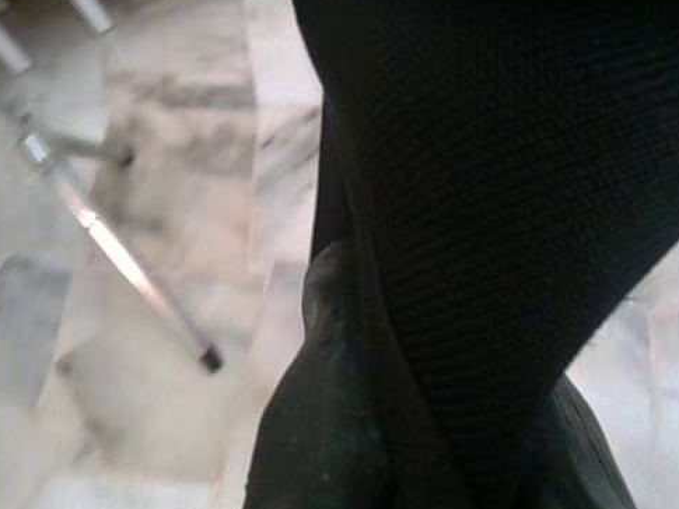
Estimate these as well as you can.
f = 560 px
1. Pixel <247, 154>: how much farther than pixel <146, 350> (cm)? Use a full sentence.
Pixel <247, 154> sits deeper in the scene than pixel <146, 350>, by 13.7 cm.
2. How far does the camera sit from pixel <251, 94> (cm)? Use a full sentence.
Measured from the camera, pixel <251, 94> is 103.9 cm away.
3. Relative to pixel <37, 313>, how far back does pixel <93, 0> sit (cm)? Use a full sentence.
The depth of pixel <93, 0> minus the depth of pixel <37, 313> comes out to 23.9 cm.
